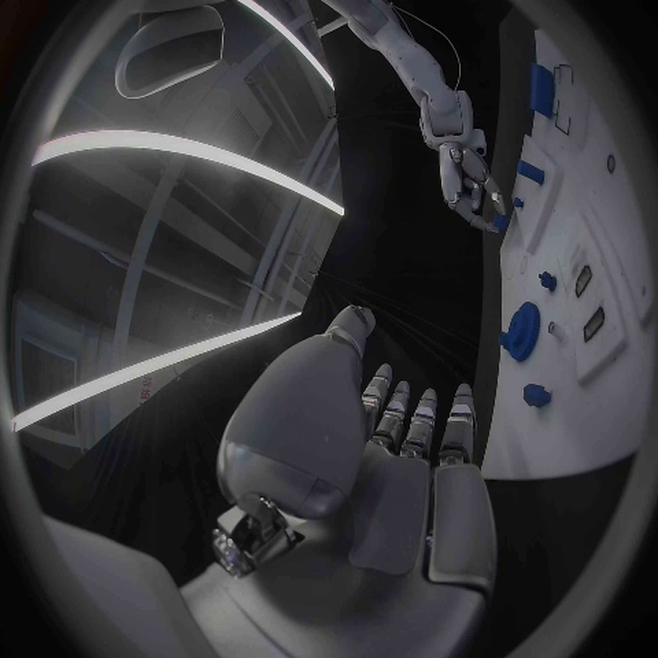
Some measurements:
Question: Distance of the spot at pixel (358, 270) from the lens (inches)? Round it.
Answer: 56in

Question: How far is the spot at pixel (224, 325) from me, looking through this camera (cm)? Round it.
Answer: 229cm

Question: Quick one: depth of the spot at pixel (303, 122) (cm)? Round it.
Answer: 225cm

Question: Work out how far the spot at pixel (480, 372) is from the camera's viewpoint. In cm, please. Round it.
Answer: 28cm

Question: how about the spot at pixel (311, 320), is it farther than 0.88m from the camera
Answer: yes

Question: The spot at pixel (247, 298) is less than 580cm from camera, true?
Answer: yes

